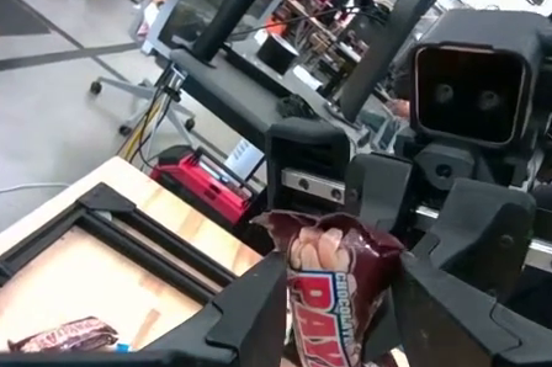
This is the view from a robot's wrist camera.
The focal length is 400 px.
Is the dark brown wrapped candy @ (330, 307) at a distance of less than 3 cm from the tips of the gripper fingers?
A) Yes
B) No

A)

